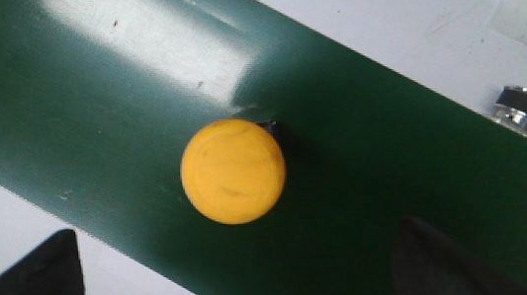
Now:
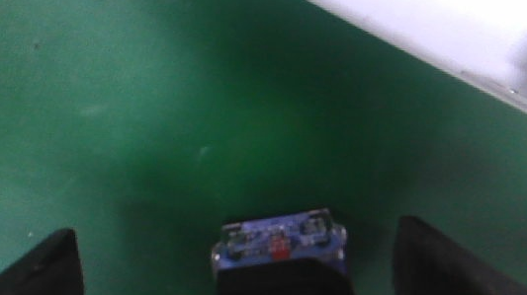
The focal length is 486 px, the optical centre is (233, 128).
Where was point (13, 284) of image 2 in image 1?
on the gripper
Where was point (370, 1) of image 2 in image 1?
[387, 63]
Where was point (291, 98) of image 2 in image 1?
[340, 98]
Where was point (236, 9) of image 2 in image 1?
[311, 49]
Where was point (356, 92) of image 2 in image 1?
[377, 96]
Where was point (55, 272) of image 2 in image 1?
on the gripper
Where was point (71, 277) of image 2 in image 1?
on the gripper
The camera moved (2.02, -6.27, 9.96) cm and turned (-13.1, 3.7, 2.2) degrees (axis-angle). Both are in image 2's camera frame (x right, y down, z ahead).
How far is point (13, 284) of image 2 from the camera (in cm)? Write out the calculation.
Match in image 1: it moves with the camera, so can't triangulate
Estimated depth ≈ 8.7 cm
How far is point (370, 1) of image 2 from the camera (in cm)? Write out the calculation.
Match in image 1: (387, 63)
Lens distortion: small
Without the rotation = (387, 63) rotated by (13.1, -3.7, -2.2) degrees = (356, -59)
Shift in y = -59 - 1 = -60 px
Pixels from centre = -59 - 128 = -187 px
Depth = (focal length × move down - pixels from centre × move ahead) / shift = (486 × (-6.27) - (-187) × 9.96) / (-60) = (-3047.22 - (-1862.52)) / (-60) = -1184.7 / (-60) = 19.7 cm
